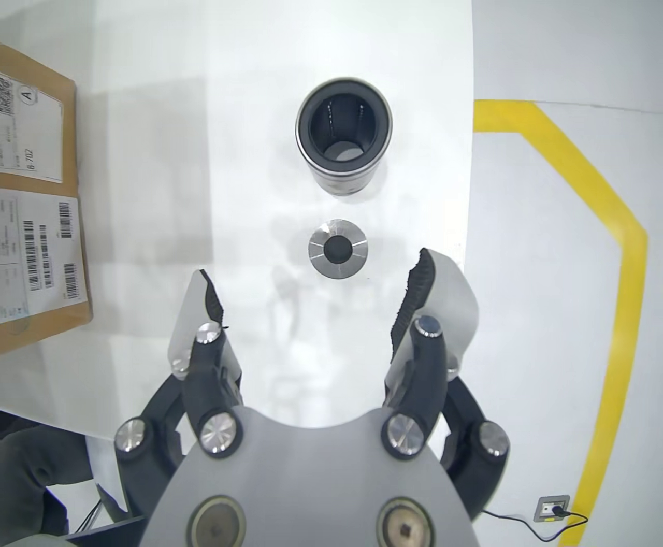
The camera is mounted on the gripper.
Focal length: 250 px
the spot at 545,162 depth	0.695 m
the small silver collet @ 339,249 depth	0.156 m
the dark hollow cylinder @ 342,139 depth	0.189 m
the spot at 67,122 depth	0.208 m
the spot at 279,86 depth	0.195 m
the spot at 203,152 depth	0.211 m
